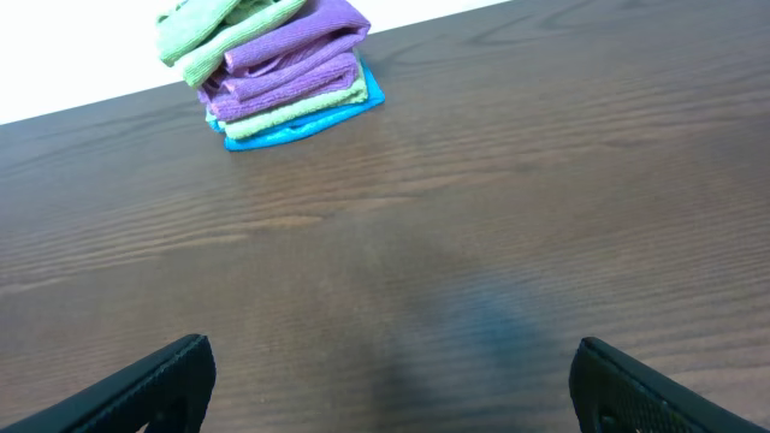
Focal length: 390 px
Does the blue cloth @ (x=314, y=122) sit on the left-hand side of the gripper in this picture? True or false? true
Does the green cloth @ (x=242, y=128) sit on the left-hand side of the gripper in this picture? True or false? true
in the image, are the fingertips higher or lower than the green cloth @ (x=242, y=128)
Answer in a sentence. The fingertips are lower in the image.
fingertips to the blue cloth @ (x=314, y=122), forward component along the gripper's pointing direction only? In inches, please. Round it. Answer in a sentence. To be level with the blue cloth @ (x=314, y=122), the gripper must still advance 13 in.
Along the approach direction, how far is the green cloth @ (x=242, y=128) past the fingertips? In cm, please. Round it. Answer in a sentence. Along the gripper's pointing direction, the green cloth @ (x=242, y=128) lies ahead of the fingertips by 31 cm.
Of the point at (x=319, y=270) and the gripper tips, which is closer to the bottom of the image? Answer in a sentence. The gripper tips are closer to the bottom edge than the point at (x=319, y=270).
